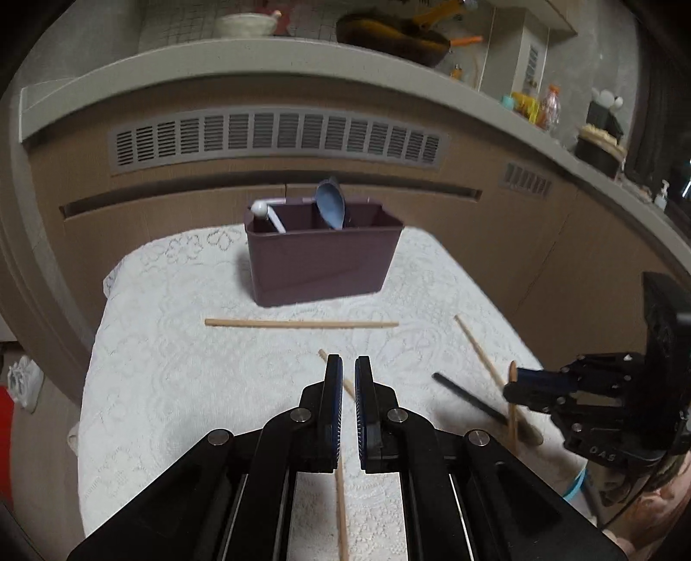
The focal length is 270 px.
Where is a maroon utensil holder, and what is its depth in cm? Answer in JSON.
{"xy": [313, 262], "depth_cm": 29.9}
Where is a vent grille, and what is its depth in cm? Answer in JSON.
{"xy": [267, 129], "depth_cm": 33.0}
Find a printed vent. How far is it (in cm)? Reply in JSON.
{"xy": [517, 178], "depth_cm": 54.0}
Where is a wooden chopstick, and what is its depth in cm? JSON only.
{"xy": [274, 324], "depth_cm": 30.1}
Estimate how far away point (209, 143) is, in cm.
31.1
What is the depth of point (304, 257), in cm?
29.1
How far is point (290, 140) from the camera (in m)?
0.354
